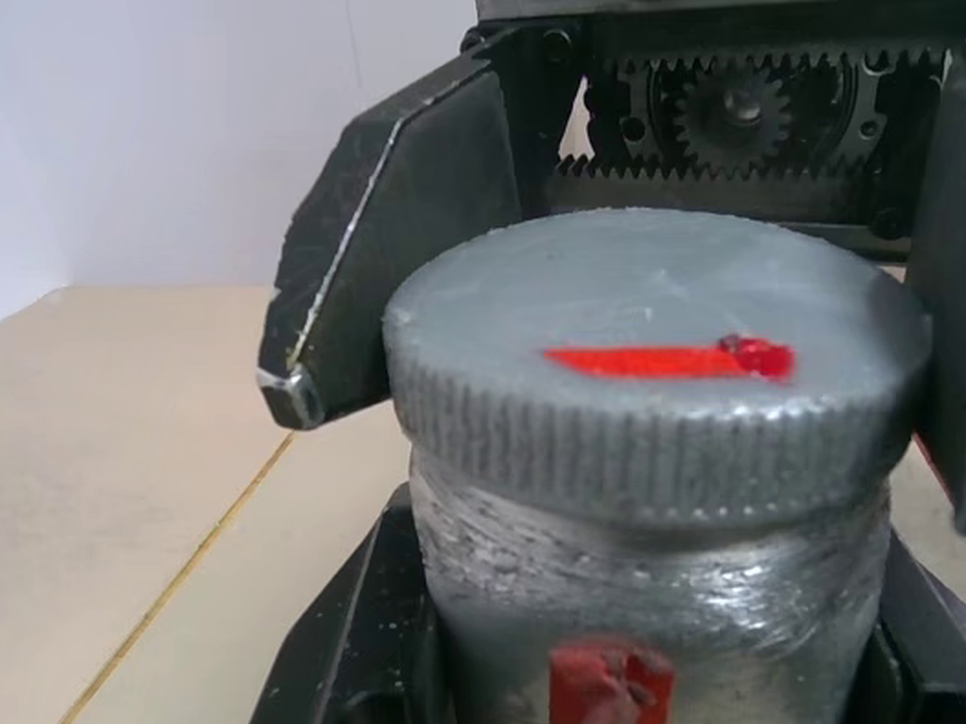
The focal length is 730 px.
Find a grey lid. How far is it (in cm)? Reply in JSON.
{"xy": [810, 449], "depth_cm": 5.1}
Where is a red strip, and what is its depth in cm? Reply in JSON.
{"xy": [610, 684], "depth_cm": 5.8}
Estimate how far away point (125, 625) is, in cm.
33.1
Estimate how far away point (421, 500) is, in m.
0.064
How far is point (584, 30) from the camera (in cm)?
10.5
